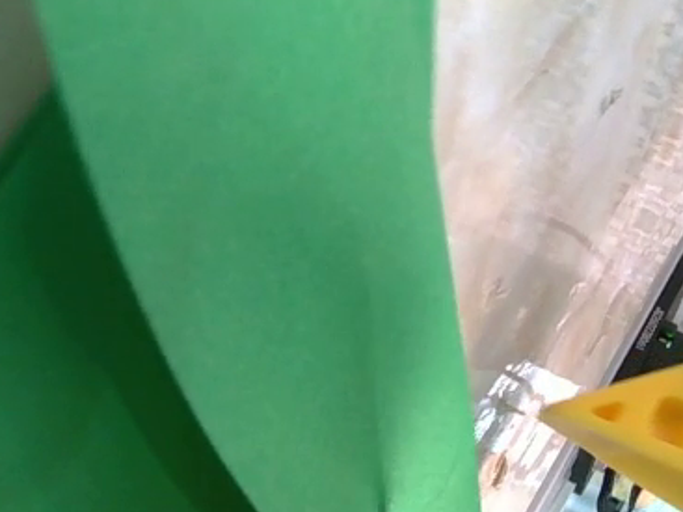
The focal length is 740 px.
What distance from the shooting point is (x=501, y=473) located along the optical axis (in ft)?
0.737

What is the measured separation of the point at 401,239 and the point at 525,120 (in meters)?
0.057

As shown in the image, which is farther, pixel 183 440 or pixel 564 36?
pixel 564 36

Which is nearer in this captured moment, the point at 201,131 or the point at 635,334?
the point at 201,131

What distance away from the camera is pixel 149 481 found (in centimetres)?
6.0

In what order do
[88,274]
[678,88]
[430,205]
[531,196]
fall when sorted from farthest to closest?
[678,88] > [531,196] > [430,205] > [88,274]

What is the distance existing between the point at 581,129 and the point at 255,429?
112 millimetres

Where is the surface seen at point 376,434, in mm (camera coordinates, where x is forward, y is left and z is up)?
(81, -4, -20)

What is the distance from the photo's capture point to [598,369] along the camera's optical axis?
34.7cm

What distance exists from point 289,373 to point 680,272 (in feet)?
1.659

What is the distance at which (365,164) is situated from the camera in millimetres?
63

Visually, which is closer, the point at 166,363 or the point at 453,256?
the point at 166,363

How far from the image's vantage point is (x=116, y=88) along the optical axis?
44mm

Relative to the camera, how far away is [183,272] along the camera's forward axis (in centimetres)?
5.2

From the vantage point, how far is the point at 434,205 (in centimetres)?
7.4

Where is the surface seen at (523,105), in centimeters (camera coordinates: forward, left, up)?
(11.5, -2.9, 2.4)

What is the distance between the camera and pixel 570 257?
188 mm

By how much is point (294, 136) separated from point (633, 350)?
17.51 inches

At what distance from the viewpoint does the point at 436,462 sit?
0.099 m

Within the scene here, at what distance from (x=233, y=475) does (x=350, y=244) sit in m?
0.022

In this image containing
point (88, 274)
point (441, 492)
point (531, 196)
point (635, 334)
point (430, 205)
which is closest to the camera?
point (88, 274)

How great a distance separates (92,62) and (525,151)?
0.095 meters

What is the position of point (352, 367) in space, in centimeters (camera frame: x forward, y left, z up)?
(7.2, -0.1, -1.1)
